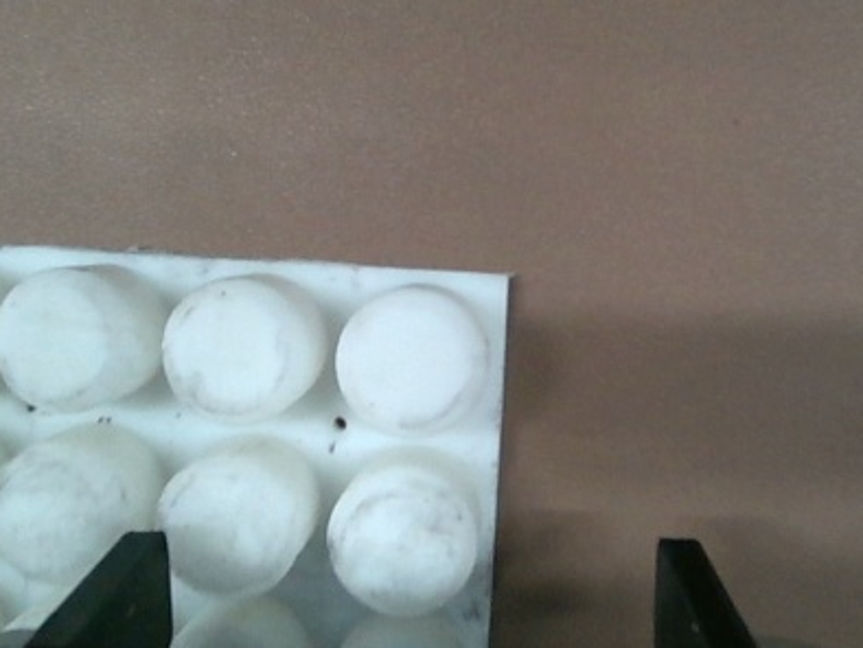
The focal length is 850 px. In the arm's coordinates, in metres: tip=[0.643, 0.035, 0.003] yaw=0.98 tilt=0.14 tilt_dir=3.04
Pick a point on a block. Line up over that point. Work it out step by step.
Block: pixel (312, 463)
Going straight down, the gripper lands at: (420, 557)
Offset right in the picture ≈ -0.023 m
Offset up in the picture ≈ 0.017 m
Picture right, in the arm's axes = (cos(yaw), sin(yaw)) = (cos(0.98), sin(0.98)) = (0.557, 0.830)
Picture up, in the arm's axes = (-sin(yaw), cos(yaw)) = (-0.830, 0.557)
Move = offset right · picture right + offset up · picture up = -0.023 · (0.557, 0.830) + 0.017 · (-0.830, 0.557) = (-0.027, -0.010) m
Target = tip + move = (0.643, 0.035) + (-0.027, -0.010) = (0.616, 0.025) m
Length of the move = √((-0.027)² + (-0.010)²) = 0.029 m
Lined up already (within 0.02 m)? 0.029 ≥ 0.02, so no
